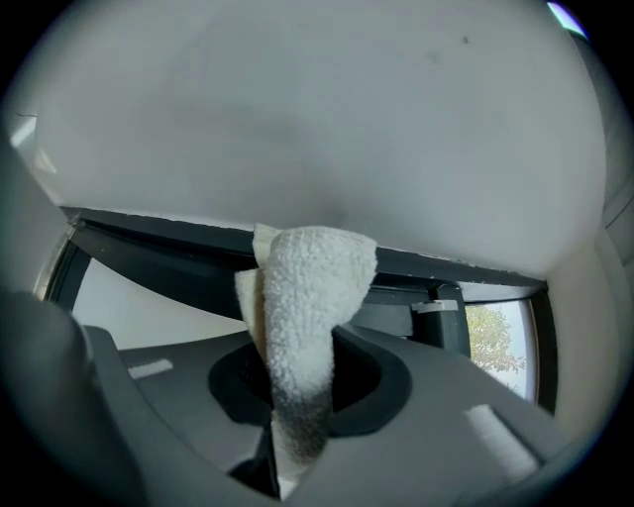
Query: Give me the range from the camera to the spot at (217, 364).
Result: 4.9 cm
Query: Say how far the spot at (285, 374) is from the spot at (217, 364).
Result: 3.4 cm
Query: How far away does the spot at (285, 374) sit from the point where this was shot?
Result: 6.4 cm
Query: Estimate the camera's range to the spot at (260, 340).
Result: 7.2 cm
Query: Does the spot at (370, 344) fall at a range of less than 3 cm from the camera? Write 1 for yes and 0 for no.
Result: 0
